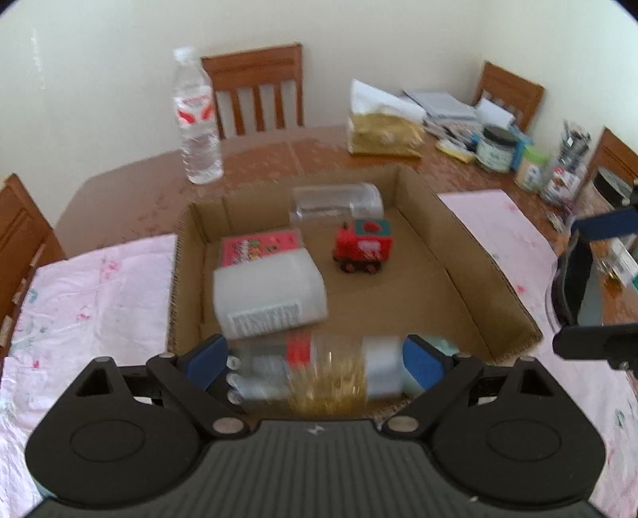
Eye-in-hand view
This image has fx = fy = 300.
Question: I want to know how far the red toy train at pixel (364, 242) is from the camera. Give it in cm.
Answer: About 25.9 centimeters

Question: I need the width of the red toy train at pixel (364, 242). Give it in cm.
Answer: About 5.1 centimeters

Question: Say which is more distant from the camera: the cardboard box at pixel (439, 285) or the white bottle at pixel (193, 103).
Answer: The white bottle

